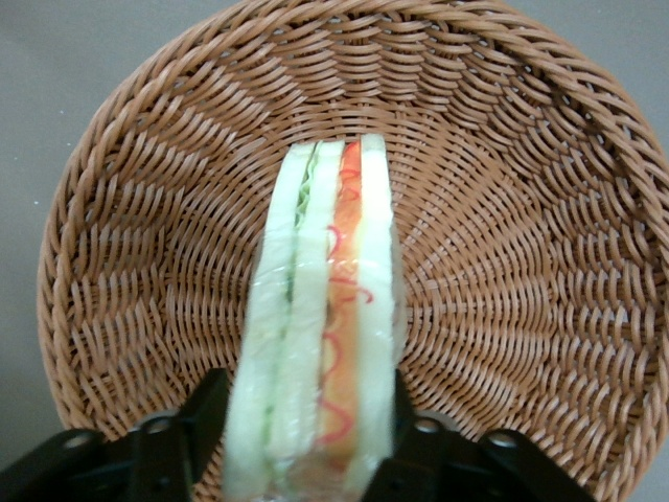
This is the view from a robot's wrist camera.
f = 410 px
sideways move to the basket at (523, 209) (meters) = 0.110 right
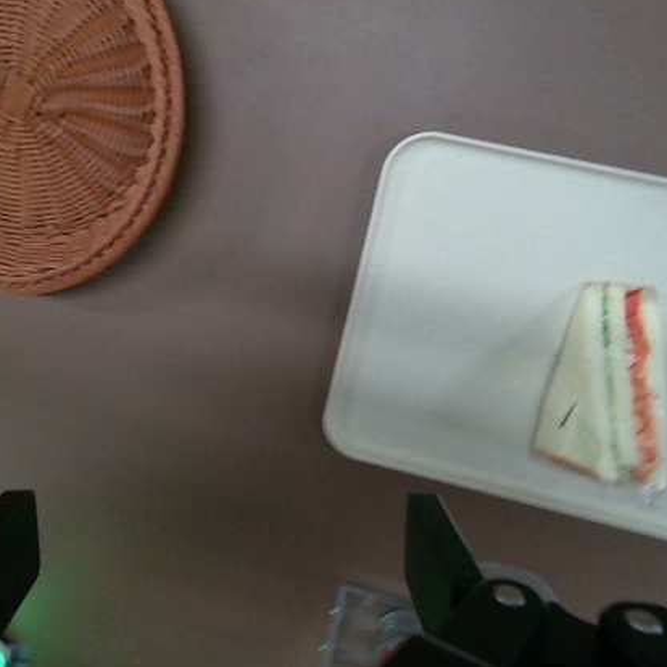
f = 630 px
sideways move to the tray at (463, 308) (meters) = 0.160 right
